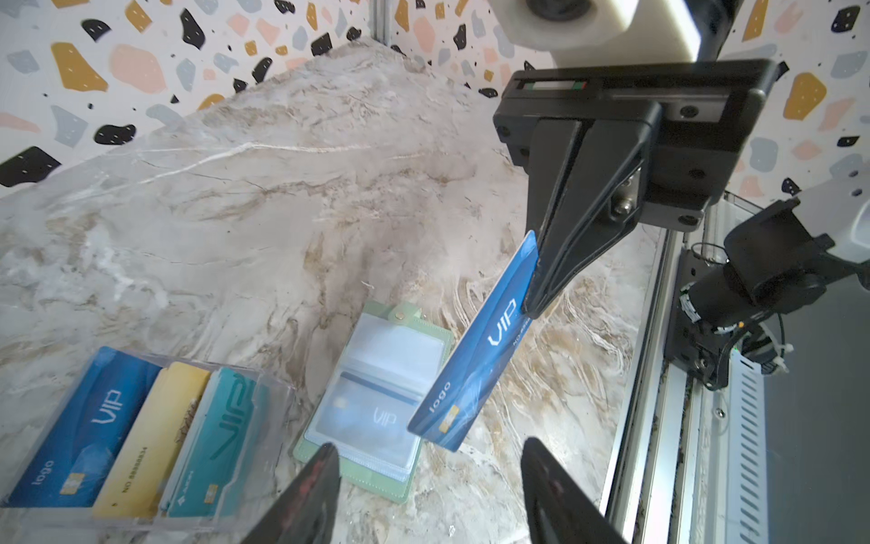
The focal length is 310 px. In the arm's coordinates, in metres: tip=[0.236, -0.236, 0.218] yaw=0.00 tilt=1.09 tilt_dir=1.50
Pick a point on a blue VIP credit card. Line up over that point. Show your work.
Blue VIP credit card: pixel (74, 459)
Where the gripper would land: (394, 500)
Offset right in the image ≈ -0.208 m
Offset up in the image ≈ 0.018 m
Image right, in the arm's axes = (cos(yaw), sin(yaw)) = (cos(0.00), sin(0.00)) = (1.000, 0.000)
Image up, in the arm's axes = (-sin(yaw), cos(yaw)) = (0.000, 1.000)
Move = offset right * image right + offset up * image up = -0.208 * (1.000, 0.000) + 0.018 * (0.000, 1.000) = (-0.208, 0.018) m
Goal = tip + move = (0.236, -0.236) + (-0.208, 0.018) = (0.028, -0.218) m
Length of the move = sqrt((-0.208)^2 + 0.018^2) = 0.209 m
Lined up already (within 0.02 m)? 0.209 >= 0.02, so no
